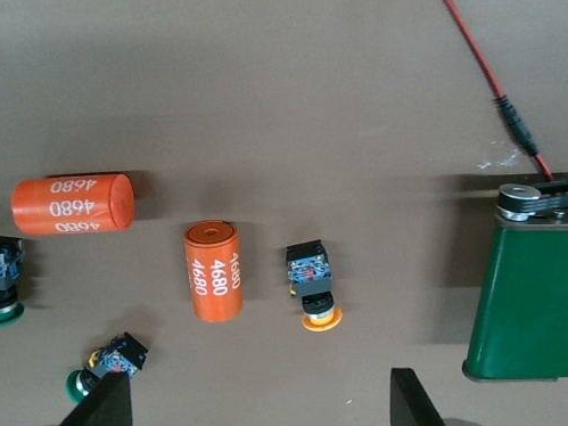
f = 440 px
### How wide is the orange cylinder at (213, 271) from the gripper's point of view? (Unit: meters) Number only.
0.044

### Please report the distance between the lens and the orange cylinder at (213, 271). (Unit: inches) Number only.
14.4

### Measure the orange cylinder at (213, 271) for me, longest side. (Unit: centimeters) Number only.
8.9

